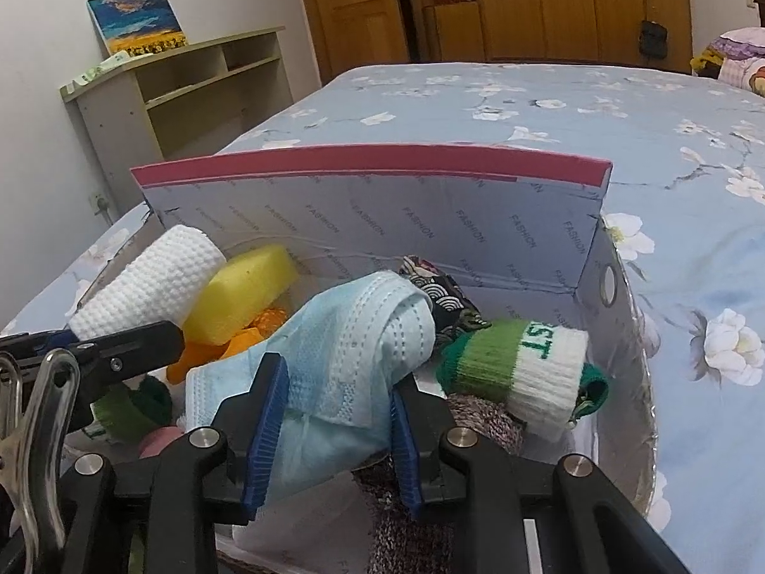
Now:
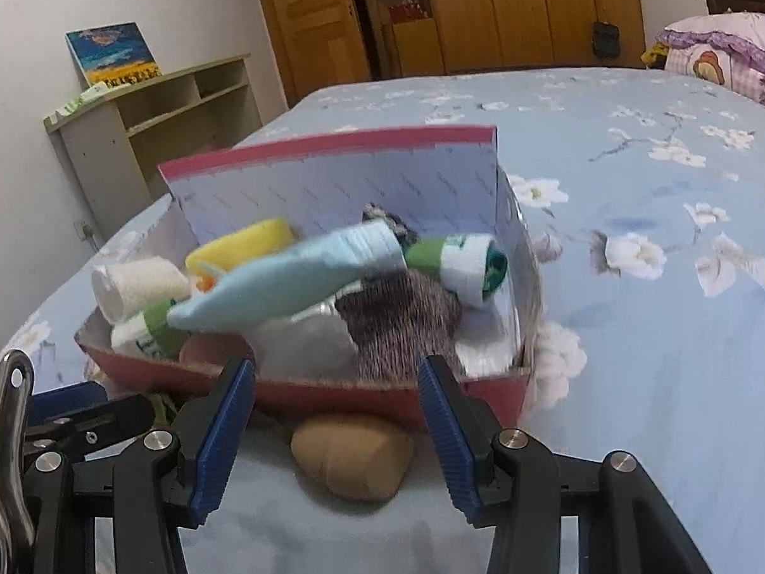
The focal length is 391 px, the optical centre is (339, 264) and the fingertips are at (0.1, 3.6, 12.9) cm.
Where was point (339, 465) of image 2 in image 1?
out of view
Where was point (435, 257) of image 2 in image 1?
[505, 371]
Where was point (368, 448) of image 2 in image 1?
out of view
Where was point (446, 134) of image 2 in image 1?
[533, 165]
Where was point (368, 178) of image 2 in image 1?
[412, 211]
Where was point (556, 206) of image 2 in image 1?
[643, 260]
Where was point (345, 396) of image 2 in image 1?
out of view
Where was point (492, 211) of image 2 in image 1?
[578, 272]
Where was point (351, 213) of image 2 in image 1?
[383, 254]
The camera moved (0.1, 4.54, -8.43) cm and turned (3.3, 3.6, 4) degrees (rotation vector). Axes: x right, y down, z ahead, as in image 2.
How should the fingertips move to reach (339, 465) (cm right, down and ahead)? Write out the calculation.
Match in image 1: out of view, so can't triangulate
Depth ~ 15.0 cm
Right of the camera ~ 0.0 cm
Down from the camera ~ 8.5 cm
Offset = (right, down, depth) - fingertips = (0.0, 8.5, 15.0) - (0.1, 3.6, 12.9) = (-0.1, 4.9, 2.1) cm
Is that point where the fingertips would close? no
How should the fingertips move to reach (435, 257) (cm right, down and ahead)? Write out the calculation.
Match in image 1: (505, 371)
Lens distortion: large, but it mostly cancels out here
With the camera's turn undone = (505, 371) rotated by (-3.3, -3.6, -4) degrees = (487, 382)
Disparity in y = 382 - 257 = 125 px
Pixels from centre = 382 - 264 = 118 px
Depth = (focal length * move down - pixels from centre * move ahead) / disparity = (391 * 4.54 - 118 * (-8.43)) / 125 = (1775.14 - (-994.74)) / 125 = 2769.88 / 125 = 22.2 cm
Right of the camera = (x - centre x) * depth / focal length = (435 - 339) * 22.2 / 391 = 5.5 cm
Down from the camera = (y - centre y) * depth / focal length = (257 - 264) * 22.2 / 391 = -0.4 cm
Offset = (right, down, depth) - fingertips = (5.5, -0.4, 22.2) - (0.1, 3.6, 12.9) = (5.4, -4.0, 9.3) cm
Is that point where the fingertips would close? no
